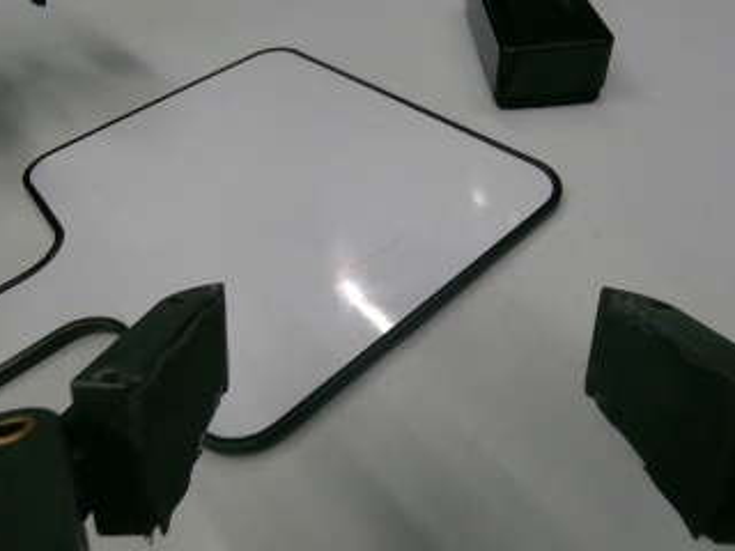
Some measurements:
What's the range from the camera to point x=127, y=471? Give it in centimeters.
6.4 cm or so.
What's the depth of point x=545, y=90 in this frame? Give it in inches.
I'd estimate 8.9 in.
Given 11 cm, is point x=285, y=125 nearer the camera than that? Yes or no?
no
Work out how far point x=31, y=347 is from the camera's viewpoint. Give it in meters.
0.169 m or so.
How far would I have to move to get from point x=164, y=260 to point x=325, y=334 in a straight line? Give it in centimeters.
Just about 7.6 cm.
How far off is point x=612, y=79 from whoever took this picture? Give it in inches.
The camera is 9.4 in from point x=612, y=79.
